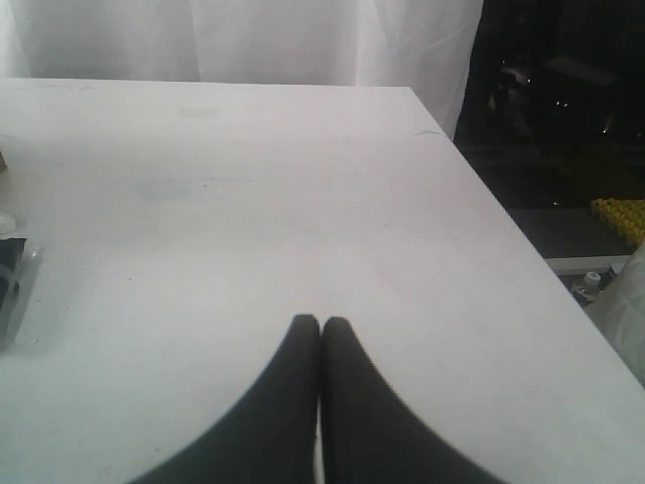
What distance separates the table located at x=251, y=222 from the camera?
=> 44.2 centimeters
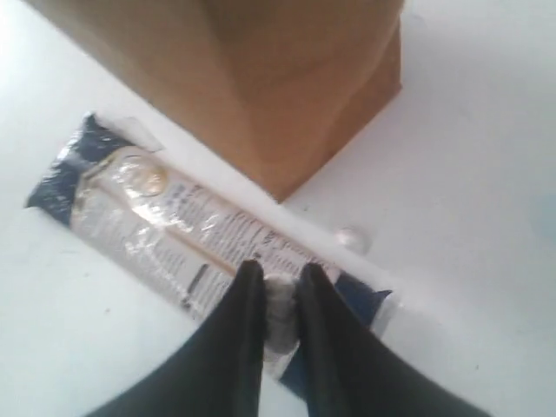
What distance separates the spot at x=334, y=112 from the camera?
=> 27.7 centimeters
